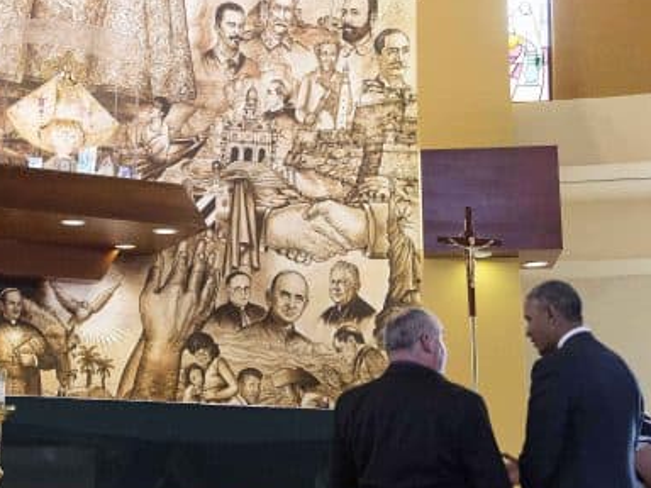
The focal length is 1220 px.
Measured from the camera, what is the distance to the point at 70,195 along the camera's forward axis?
330 inches

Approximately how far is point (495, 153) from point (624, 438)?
6.44 meters

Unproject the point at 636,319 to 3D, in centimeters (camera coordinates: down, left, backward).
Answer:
(87, -362, -1456)

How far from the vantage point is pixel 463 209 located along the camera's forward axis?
10191 mm

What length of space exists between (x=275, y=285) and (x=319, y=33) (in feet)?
7.49

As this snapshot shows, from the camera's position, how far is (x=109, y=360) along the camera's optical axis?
32.0 ft

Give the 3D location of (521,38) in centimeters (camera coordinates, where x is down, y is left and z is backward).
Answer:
(-213, -202, -1269)

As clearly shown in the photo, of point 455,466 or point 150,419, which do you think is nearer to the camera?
point 455,466

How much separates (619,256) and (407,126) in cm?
412

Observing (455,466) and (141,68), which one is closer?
(455,466)

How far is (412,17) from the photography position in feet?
35.3

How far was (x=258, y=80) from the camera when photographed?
34.5ft

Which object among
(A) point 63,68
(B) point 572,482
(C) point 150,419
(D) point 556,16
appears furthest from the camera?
(D) point 556,16

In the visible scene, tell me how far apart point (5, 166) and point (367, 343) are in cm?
346

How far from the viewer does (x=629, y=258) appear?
44.6ft

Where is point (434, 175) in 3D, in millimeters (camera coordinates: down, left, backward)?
(-578, -914, -10287)

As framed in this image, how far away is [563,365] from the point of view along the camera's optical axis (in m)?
3.96

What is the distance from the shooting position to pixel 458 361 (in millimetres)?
9927

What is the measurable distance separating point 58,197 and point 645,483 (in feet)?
16.8

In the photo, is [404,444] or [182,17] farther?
[182,17]

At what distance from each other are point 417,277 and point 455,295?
1.14 feet

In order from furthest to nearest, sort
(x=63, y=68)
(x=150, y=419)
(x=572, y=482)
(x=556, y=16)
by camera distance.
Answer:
(x=556, y=16), (x=63, y=68), (x=150, y=419), (x=572, y=482)

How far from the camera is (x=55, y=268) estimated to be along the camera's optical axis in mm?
9457
